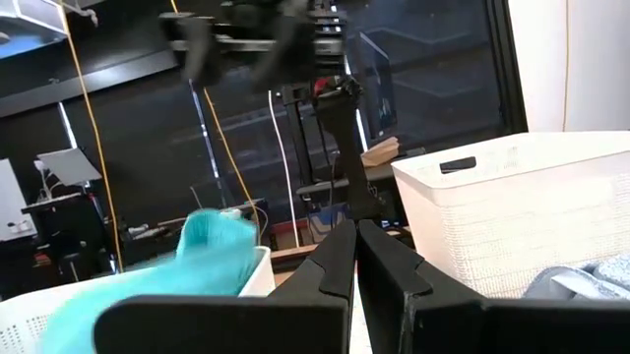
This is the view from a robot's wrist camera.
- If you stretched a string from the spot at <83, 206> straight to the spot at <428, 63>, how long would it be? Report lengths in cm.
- 297.5 centimeters.
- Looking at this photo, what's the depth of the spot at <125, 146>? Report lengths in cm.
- 305.5 centimeters.
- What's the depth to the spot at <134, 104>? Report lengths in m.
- 3.015 meters.
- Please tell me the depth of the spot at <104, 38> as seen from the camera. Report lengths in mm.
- 2945 millimeters.
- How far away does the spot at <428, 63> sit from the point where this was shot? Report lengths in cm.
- 288.8 centimeters.
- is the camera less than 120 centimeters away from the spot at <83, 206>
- No.
